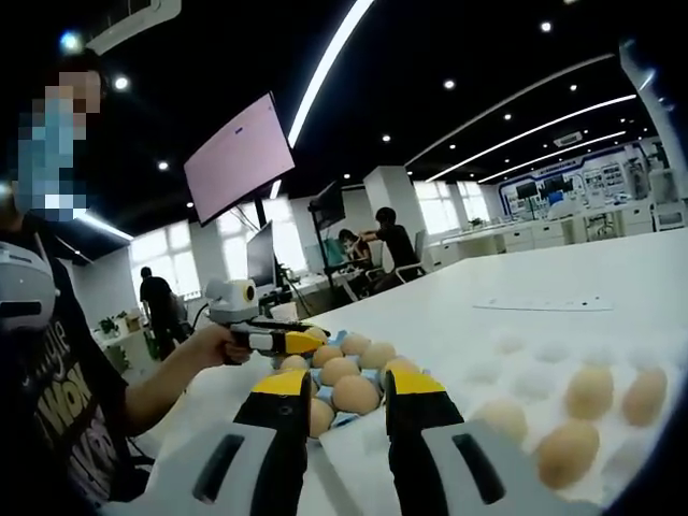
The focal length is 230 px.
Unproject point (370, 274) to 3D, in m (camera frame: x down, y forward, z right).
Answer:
(0.096, 2.530, 0.247)

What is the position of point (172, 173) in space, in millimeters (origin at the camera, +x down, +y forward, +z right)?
(-1454, 2538, -2757)

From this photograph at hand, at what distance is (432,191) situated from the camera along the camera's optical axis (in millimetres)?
5473

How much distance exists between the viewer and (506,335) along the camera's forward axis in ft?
0.664

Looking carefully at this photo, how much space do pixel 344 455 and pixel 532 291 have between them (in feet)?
1.486

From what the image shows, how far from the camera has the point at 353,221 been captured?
5.197 metres

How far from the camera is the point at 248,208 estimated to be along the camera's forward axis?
4.386m

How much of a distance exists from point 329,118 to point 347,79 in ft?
2.568

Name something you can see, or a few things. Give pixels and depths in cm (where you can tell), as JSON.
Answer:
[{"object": "blue egg tray", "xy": [372, 374], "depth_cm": 21.7}, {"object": "white tray", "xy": [538, 376]}]

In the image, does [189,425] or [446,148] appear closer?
[189,425]

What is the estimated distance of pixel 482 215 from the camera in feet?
18.615

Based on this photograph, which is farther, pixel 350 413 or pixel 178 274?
pixel 178 274

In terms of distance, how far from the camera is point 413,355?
0.306m

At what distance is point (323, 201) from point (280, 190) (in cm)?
309.7

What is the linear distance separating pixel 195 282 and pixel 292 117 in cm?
377.0

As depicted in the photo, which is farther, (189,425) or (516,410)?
(189,425)

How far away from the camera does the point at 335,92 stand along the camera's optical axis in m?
2.186

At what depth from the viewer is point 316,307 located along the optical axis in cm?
225.6
